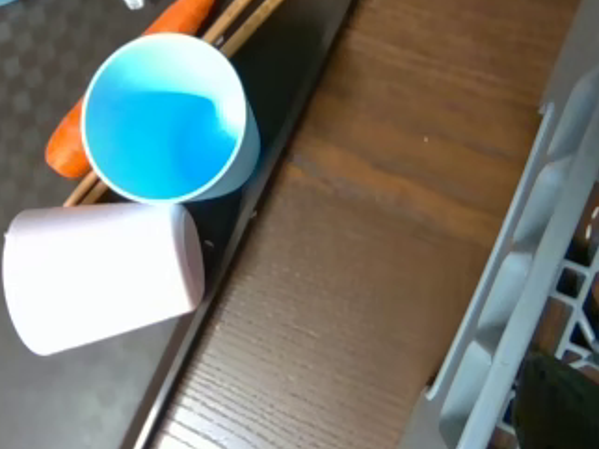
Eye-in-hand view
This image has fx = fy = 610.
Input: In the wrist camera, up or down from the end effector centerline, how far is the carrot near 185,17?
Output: Moving 14 mm up aligns it.
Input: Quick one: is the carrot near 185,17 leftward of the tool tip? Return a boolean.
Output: True
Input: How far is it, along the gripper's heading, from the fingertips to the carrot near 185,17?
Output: 274 mm more.
